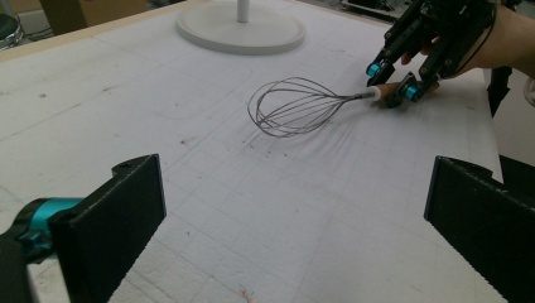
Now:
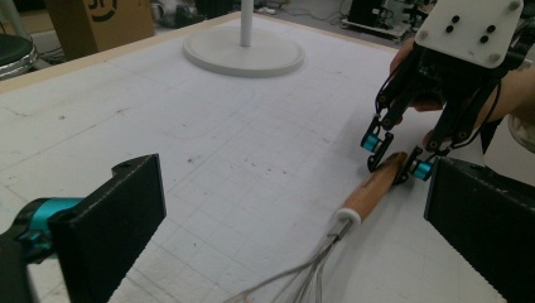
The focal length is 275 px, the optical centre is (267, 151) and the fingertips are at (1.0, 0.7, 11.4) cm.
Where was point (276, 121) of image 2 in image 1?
[276, 101]
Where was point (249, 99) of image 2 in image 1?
[247, 77]
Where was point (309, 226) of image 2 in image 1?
[313, 213]
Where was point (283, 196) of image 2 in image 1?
[284, 180]
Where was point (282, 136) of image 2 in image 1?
[282, 117]
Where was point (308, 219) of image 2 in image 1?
[311, 205]
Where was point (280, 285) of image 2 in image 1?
[282, 277]
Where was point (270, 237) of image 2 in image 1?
[270, 225]
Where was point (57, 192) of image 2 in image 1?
[36, 177]
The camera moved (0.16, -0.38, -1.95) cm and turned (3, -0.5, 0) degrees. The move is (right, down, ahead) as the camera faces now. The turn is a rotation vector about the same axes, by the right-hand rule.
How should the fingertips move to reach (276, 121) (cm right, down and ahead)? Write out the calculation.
Match in image 1: (276, 101)
Lens distortion: small
Without the rotation = (276, 101) rotated by (-3, 0.5, 0) degrees = (278, 116)
Disparity in y = 116 − 121 = -5 px, too small to triangulate
Estimated depth ≈ 32.7 cm
Right of the camera = (x − centre x) × depth ÷ focal length = (276 − 267) × 32.7 ÷ 275 = 1.1 cm
Down from the camera = (y − centre y) × depth ÷ focal length = (121 − 151) × 32.7 ÷ 275 = -3.6 cm
Offset = (right, down, depth) − fingertips = (1.1, -3.6, 32.7) − (1.0, 0.7, 11.4) = (0.1, -4.3, 21.3) cm
Between the fingers? no
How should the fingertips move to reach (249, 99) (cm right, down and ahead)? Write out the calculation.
Match in image 1: (247, 77)
Lens distortion: small
Without the rotation = (247, 77) rotated by (-3, 0.5, 0) degrees = (250, 92)
Disparity in y = 92 − 99 = -7 px, too small to triangulate
Estimated depth ≈ 35.9 cm
Right of the camera = (x − centre x) × depth ÷ focal length = (249 − 267) × 35.9 ÷ 275 = -2.3 cm
Down from the camera = (y − centre y) × depth ÷ focal length = (99 − 151) × 35.9 ÷ 275 = -6.8 cm
Offset = (right, down, depth) − fingertips = (-2.3, -6.8, 35.9) − (1.0, 0.7, 11.4) = (-3.3, -7.5, 24.5) cm
Between the fingers? no
